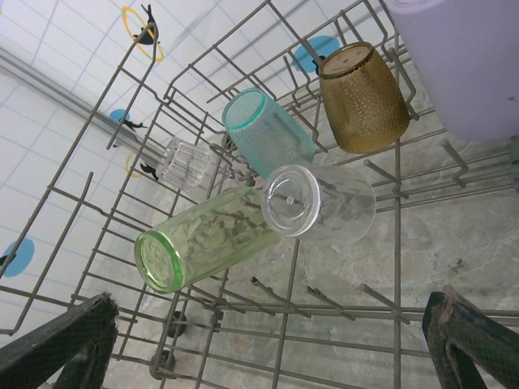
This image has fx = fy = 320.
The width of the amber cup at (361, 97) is 2.6 in.
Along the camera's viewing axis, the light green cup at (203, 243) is 11.6 in out.
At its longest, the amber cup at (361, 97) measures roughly 3.9 in.
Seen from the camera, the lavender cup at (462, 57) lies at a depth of 7.8 in.
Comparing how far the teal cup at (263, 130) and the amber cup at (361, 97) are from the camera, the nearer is the amber cup.
